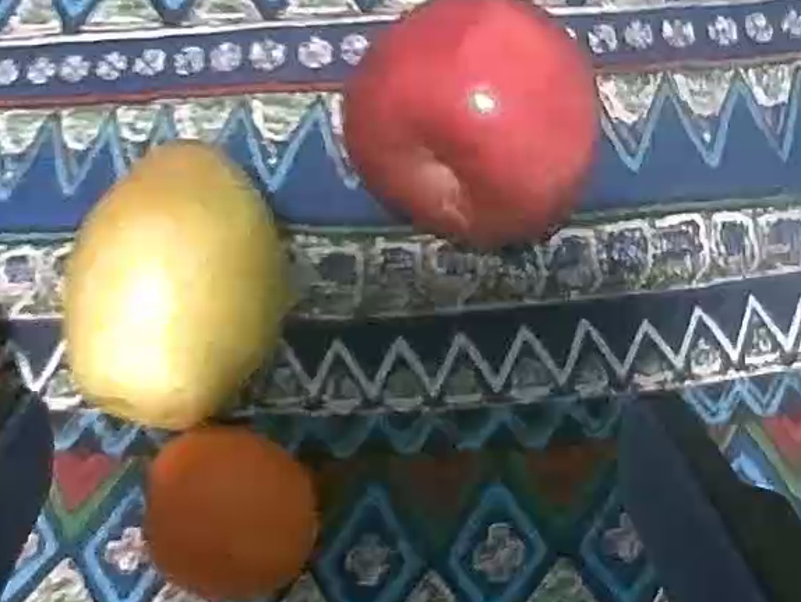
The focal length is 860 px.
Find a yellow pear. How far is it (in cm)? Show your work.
Pixel: (175, 278)
Edge pixels: (79, 386), (263, 201)
Span in the image = sqrt((263 - 79)^2 + (386 - 201)^2) = 261 px
Real span: about 7.0 cm
Depth = focal length * real span / span in the image = 860 * 7.0 / 261 = 23.1 cm
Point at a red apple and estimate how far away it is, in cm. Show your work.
Pixel: (469, 109)
Edge pixels: (362, 67), (589, 164)
Span in the image = sqrt((589 - 362)^2 + (164 - 67)^2) = 247 px
Real span: about 6.6 cm
Depth = focal length * real span / span in the image = 860 * 6.6 / 247 = 23.0 cm
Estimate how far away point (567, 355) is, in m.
0.244
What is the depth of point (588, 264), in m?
0.257
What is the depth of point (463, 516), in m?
0.230
